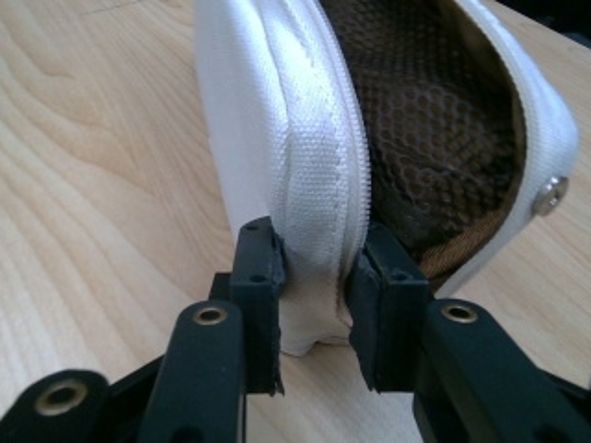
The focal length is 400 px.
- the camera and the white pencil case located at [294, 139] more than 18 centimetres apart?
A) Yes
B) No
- B
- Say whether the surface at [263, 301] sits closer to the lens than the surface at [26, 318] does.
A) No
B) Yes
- B
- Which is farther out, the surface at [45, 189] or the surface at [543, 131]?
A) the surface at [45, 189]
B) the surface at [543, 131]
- A
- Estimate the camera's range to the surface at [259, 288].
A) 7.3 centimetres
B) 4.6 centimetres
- A
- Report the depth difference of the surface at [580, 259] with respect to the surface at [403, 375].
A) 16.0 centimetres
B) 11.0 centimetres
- B
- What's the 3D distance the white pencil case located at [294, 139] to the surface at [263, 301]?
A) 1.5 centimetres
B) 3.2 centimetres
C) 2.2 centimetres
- B
